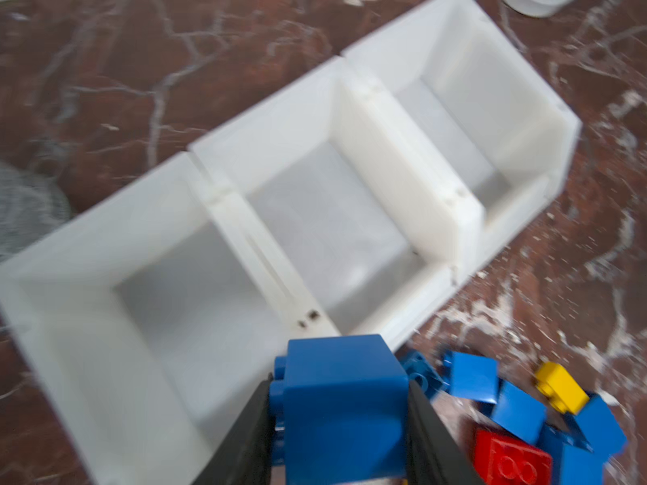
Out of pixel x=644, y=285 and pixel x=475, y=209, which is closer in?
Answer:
pixel x=475, y=209
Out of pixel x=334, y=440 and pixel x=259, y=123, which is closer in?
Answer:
pixel x=334, y=440
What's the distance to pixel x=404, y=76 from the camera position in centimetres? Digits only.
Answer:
26.0
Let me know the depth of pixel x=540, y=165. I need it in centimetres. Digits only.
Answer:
22.7
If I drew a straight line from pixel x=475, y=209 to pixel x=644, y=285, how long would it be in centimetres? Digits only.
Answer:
24.1
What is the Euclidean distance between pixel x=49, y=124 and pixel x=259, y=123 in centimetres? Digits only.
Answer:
21.7
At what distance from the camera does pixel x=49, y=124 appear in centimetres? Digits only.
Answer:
25.9
